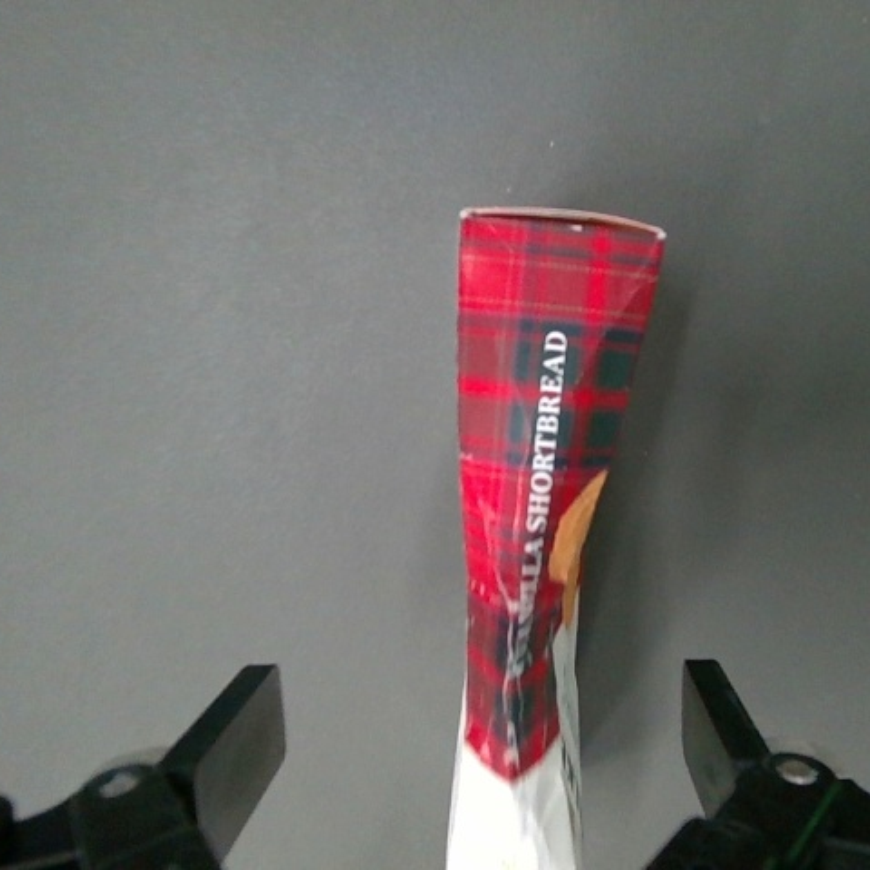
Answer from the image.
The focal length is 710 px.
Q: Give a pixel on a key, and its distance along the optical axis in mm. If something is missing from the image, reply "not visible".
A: not visible
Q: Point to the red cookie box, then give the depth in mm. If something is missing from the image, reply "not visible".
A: [553, 510], 140 mm
